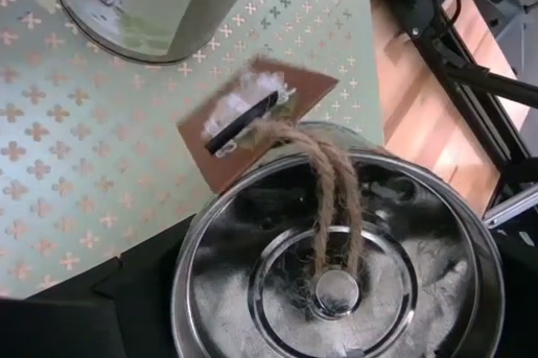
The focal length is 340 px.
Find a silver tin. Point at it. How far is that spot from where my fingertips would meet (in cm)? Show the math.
Where the fingertips would meet: pixel (326, 233), depth ~ 11.0 cm
Silver tin: pixel (419, 309), depth ~ 8.6 cm
Forward = object depth - fingertip depth = 8.6 - 11.0 = -2.4 cm
Right of the fingertips ~ 2.2 cm
Down from the fingertips ~ 1.6 cm
Straight-line distance = sqrt(forward**2 + right**2 + down**2) = sqrt((-2.4)**2 + 2.2**2 + 1.6**2) = 3.6 cm
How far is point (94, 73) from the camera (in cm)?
16.5
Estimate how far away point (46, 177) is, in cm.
15.1
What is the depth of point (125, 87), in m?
0.173
